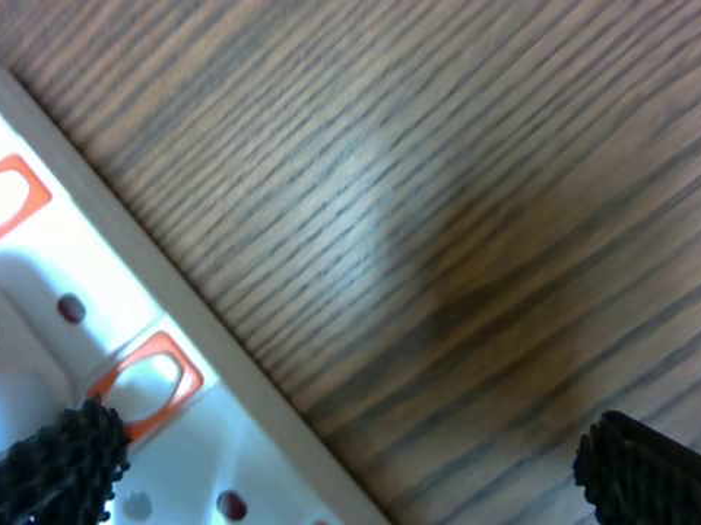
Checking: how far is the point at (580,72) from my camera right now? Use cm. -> 10.6
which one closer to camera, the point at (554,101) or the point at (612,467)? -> point at (612,467)
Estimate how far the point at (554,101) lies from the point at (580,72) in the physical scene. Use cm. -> 0.9
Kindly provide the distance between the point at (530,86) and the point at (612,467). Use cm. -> 8.2
